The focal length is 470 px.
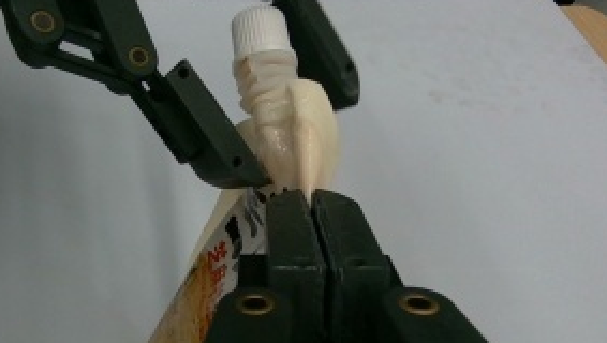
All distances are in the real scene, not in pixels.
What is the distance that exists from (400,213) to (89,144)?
19.2 cm

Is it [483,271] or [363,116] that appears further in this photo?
[363,116]

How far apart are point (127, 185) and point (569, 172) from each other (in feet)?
0.980

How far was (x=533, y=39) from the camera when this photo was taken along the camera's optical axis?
43.1 centimetres

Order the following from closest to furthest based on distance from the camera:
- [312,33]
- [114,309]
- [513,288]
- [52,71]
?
[312,33] < [114,309] < [513,288] < [52,71]

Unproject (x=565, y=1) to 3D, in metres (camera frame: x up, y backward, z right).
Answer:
(0.458, -1.338, 0.702)

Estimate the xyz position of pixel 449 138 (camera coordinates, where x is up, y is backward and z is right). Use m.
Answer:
(0.023, -0.337, 0.101)

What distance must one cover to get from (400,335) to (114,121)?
0.262 meters

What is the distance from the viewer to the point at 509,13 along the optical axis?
44.8 centimetres

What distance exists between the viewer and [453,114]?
0.352 meters

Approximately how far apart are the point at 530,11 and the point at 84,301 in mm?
449

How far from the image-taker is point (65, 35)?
113 millimetres

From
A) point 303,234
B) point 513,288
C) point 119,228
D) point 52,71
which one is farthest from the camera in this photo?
point 52,71

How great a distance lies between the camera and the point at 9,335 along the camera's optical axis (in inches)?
7.86

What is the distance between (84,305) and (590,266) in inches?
11.59

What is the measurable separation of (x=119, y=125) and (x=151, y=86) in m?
0.172

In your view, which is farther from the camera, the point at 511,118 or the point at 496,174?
the point at 511,118

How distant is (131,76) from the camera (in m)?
0.117

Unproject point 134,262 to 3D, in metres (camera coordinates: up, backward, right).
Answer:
(-0.047, -0.234, -0.088)

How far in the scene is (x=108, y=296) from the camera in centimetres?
22.0

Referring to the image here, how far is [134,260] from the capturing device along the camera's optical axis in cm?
23.5

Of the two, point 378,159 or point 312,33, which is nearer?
point 312,33

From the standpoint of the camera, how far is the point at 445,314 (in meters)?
0.067
